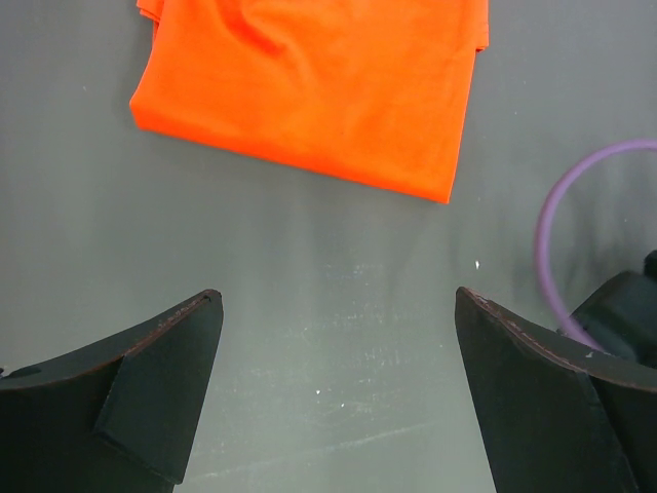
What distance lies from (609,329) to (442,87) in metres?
0.194

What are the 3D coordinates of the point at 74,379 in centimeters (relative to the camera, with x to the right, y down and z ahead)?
(-4.5, 2.3, 6.8)

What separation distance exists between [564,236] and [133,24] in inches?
14.08

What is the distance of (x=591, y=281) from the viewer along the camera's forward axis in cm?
35.3

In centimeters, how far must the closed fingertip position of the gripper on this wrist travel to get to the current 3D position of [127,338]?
7.3

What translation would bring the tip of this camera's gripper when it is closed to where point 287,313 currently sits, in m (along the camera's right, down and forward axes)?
(-0.032, 0.025, 0.120)

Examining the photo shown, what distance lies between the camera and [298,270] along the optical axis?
0.890ft

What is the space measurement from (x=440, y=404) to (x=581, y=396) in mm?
258

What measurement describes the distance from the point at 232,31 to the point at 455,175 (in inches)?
7.29

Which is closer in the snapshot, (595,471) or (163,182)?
(595,471)

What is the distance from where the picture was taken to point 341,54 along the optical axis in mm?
244

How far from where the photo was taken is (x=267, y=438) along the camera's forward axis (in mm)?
266

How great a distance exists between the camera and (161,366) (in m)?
0.099

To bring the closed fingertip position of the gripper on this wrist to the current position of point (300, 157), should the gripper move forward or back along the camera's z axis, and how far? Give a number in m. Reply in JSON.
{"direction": "forward", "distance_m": 0.095}

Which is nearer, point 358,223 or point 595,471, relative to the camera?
point 595,471

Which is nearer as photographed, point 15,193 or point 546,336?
point 546,336

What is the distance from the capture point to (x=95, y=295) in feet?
0.767

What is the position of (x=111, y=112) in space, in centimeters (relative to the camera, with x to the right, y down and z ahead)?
(-13.2, -8.0, 23.5)

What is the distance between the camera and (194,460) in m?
0.251

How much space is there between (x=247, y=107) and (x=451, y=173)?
14.7cm

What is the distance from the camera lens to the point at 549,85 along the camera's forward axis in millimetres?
337

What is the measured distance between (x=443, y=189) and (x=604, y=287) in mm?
127

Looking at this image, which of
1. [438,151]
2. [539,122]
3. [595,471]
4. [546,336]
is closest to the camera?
[595,471]

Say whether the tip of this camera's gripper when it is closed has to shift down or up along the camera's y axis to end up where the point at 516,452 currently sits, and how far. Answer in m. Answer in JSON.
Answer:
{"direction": "down", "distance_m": 0.031}

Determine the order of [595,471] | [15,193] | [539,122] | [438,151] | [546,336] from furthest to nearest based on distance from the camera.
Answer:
[539,122] → [438,151] → [15,193] → [546,336] → [595,471]

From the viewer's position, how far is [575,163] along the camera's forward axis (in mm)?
346

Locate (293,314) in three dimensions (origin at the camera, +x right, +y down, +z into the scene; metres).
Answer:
(-0.027, 0.046, 0.271)
